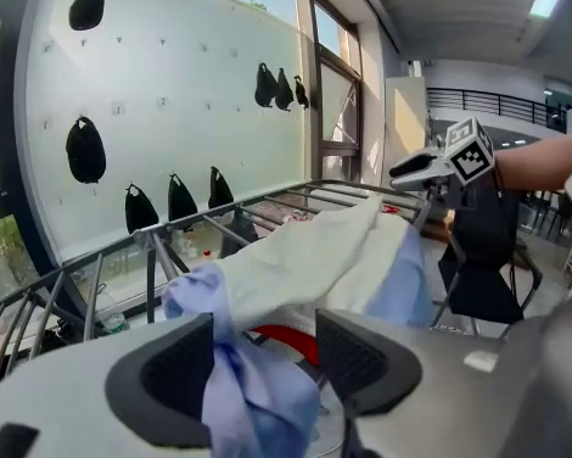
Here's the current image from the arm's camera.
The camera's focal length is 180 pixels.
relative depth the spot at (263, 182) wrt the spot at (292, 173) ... -7.7 in.
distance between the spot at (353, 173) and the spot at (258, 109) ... 59.0 in.
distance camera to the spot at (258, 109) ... 37.5 in.
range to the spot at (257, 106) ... 37.0 in.
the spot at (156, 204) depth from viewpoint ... 27.1 in.
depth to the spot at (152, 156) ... 24.4 in.
